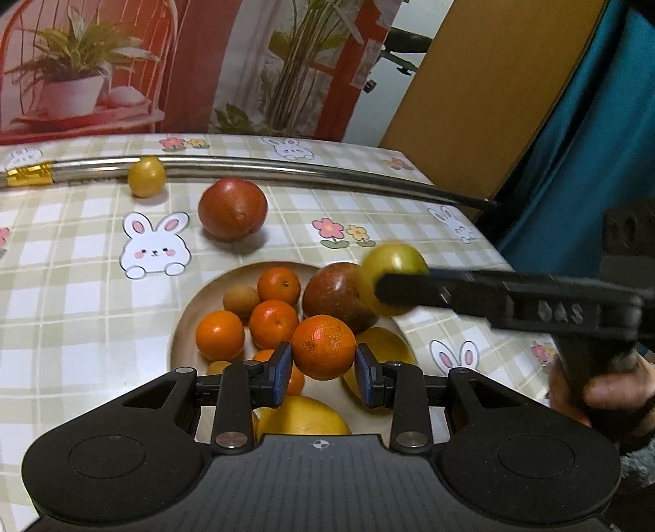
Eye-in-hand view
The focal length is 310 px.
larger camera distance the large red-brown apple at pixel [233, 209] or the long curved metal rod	the long curved metal rod
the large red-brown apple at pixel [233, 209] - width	6.8 cm
